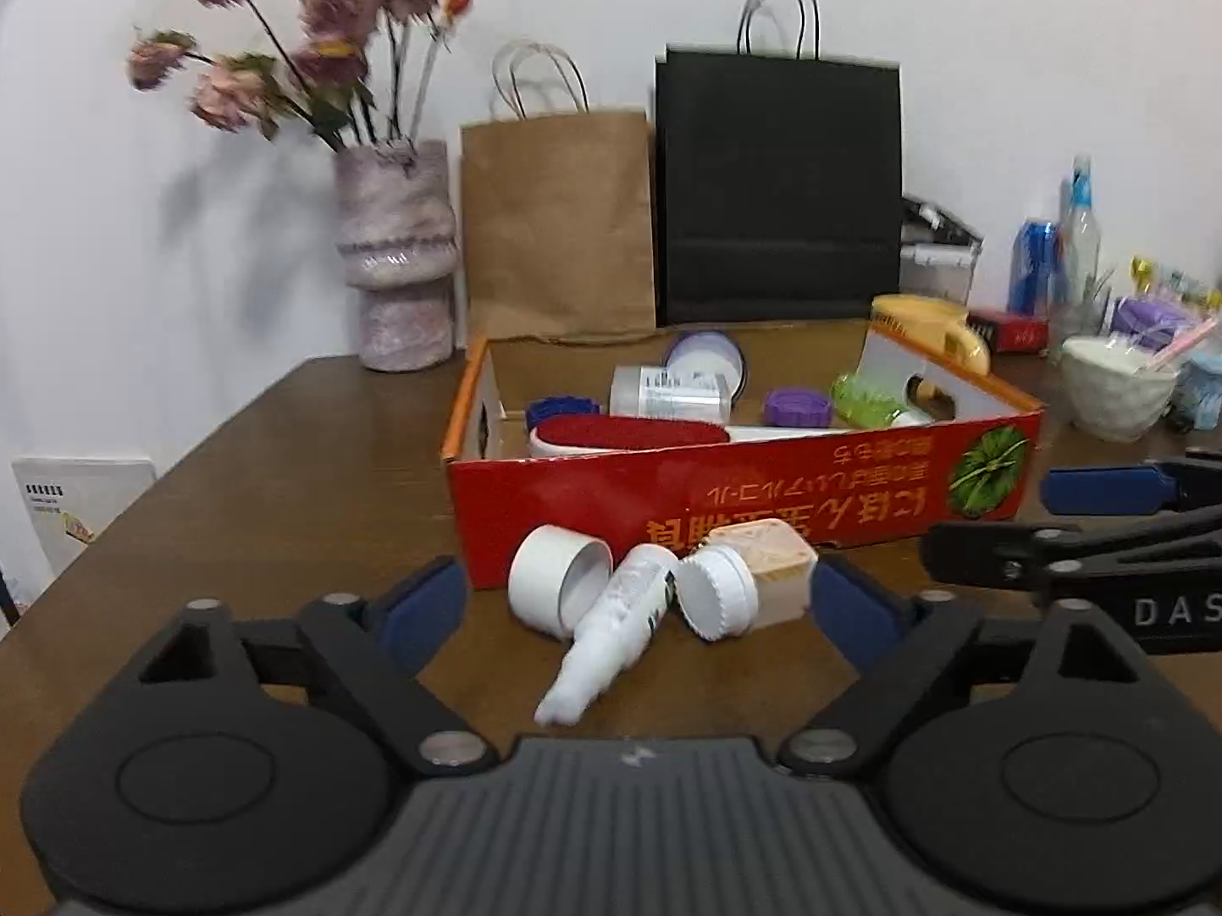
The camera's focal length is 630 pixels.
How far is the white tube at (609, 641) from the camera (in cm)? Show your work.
Real size ~ 2.7 cm
Edge pixels: (580, 621), (636, 661)
Apparent size = sqrt((636 - 580)**2 + (661 - 621)**2) = 69 px
Distance from the camera = focal length * real size / apparent size = 630 * 2.7 / 69 = 24.7 cm
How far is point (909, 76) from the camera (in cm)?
65.3
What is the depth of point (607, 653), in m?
0.224
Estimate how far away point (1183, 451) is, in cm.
40.8
